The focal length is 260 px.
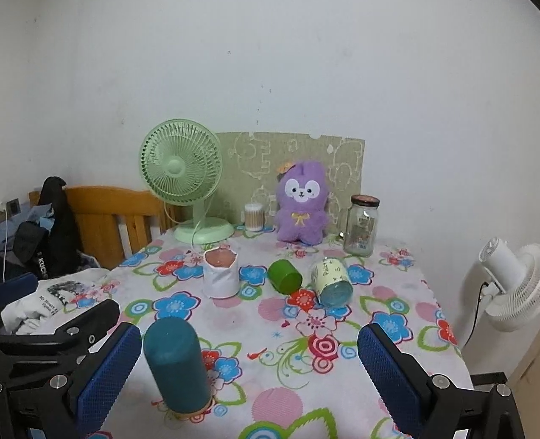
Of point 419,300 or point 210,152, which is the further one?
point 210,152

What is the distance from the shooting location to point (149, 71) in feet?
2.332

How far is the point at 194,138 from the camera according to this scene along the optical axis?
0.559 metres

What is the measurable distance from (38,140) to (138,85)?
2.373 feet

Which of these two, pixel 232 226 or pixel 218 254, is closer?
pixel 218 254

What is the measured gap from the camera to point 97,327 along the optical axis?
114 millimetres

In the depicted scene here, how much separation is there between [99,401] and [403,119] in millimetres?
797

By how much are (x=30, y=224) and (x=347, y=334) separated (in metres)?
1.211

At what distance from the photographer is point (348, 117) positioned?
26.18 inches

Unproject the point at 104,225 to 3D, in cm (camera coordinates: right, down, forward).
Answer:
(-66.3, 0.7, 90.0)

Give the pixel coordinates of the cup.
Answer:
[177,364]

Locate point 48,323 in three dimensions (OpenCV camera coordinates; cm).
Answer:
(-40.0, 17.6, 31.7)

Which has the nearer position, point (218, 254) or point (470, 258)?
point (218, 254)

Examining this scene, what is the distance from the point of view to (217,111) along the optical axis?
72.6cm

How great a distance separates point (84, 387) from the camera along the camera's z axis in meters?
0.053

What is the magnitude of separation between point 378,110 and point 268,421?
2.409ft

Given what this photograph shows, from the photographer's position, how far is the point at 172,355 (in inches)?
7.40

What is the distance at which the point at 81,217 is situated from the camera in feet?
2.991
